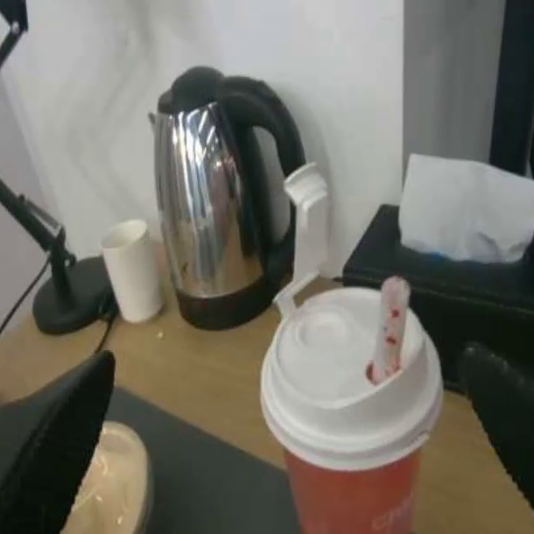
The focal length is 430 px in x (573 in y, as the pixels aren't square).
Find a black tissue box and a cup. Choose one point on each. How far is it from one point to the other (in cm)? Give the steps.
Black tissue box: at (513, 307), depth ≈ 37.0 cm
Cup: at (125, 248), depth ≈ 57.6 cm
Difference in the image plane ≈ 40.6 cm
Depth difference = 57.6 - 37.0 = 20.6 cm
Distance = √(difference in the image plane² + depth difference²) = √(40.6² + 20.6²) = 45.5 cm
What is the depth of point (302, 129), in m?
0.549
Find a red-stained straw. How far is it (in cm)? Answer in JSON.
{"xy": [385, 364], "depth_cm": 18.4}
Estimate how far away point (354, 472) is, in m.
0.192
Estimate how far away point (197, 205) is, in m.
0.520
